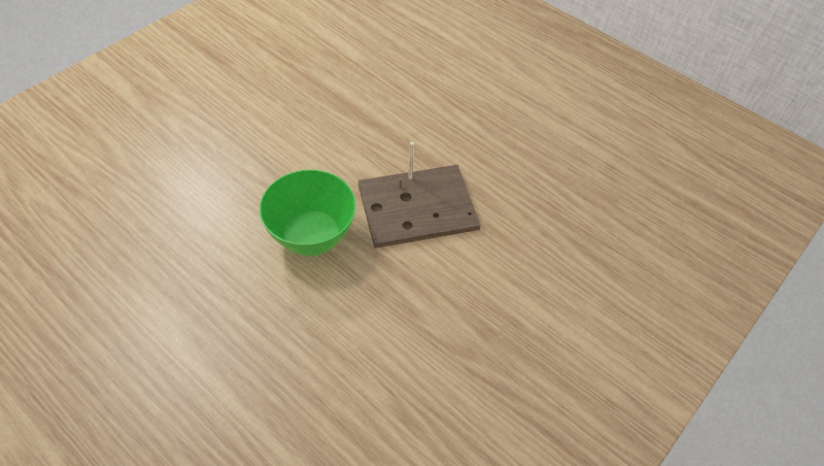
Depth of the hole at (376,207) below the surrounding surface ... 8 millimetres
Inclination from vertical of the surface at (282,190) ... 18°
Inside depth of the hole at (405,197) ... 9 millimetres
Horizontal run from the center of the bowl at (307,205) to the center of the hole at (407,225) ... 128 millimetres
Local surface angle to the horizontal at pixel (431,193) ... 0°
